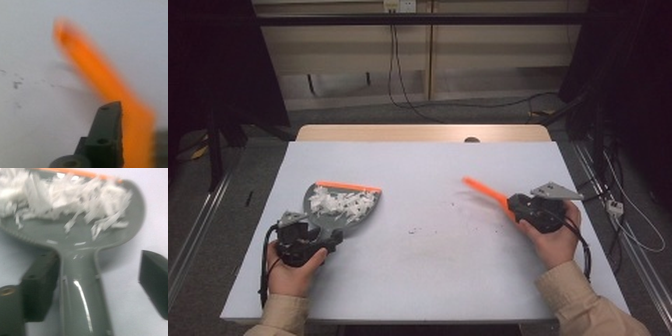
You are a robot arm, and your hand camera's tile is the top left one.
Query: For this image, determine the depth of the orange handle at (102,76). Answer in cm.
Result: Somewhere near 21.7 centimeters.
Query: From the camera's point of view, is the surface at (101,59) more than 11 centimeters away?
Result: Yes
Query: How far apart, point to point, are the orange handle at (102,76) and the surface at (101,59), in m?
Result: Around 0.027 meters, point to point.
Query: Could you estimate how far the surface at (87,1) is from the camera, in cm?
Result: About 31.4 centimeters.
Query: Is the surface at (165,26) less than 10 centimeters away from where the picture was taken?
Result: No
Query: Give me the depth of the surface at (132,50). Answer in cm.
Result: 24.2 centimeters.
